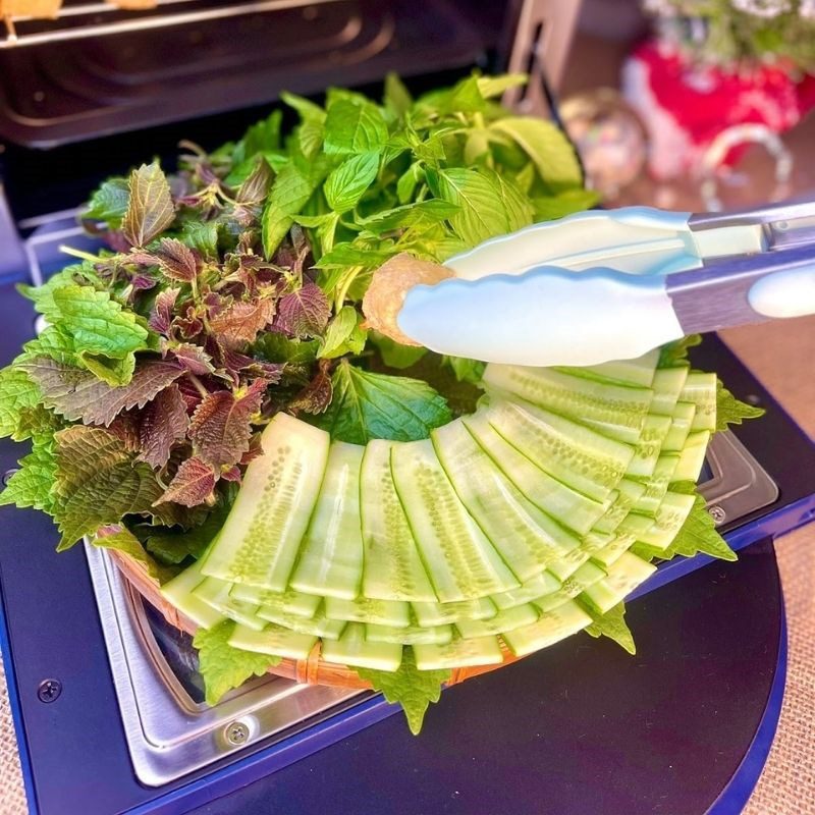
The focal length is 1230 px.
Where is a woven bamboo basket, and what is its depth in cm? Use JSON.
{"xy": [286, 666], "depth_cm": 55.6}
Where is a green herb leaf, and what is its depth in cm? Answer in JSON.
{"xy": [95, 391], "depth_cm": 56.8}
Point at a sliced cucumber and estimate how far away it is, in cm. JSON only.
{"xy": [271, 506], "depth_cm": 56.9}
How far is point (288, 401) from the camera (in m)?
0.610
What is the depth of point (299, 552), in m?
0.558
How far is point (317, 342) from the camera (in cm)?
60.5
